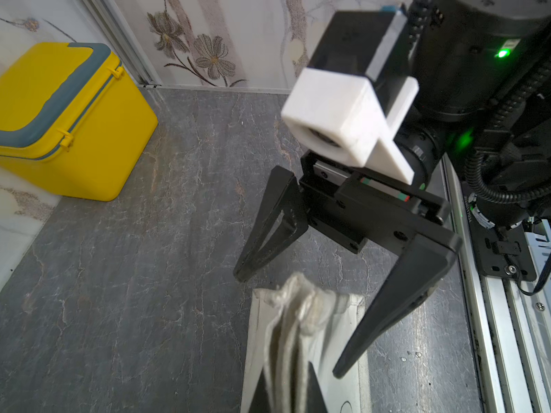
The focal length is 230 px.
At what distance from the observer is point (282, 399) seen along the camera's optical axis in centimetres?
6.7

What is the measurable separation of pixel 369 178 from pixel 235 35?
0.456m

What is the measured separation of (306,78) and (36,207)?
0.540 metres

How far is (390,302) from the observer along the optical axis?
10.5 centimetres

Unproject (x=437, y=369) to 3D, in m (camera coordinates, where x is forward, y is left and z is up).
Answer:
(0.277, -0.202, -0.189)

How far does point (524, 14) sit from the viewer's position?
0.082 m

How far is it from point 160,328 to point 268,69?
48.1cm

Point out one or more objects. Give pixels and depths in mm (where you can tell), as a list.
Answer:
- yellow lidded box (61, 118): 327 mm
- pinched cream fabric (294, 322)

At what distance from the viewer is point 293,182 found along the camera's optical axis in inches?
6.07

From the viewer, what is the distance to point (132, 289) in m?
0.356

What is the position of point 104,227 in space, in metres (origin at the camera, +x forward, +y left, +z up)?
(0.397, 0.276, -0.032)

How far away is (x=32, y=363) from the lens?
0.336 metres

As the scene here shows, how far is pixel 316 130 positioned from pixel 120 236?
16.18 inches

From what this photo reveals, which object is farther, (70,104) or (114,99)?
(114,99)

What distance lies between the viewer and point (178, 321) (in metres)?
0.332

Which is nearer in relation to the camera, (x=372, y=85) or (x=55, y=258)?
(x=372, y=85)

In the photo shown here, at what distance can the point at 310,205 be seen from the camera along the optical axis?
0.172 meters

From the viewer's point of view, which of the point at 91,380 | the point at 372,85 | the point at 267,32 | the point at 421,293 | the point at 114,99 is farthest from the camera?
the point at 267,32
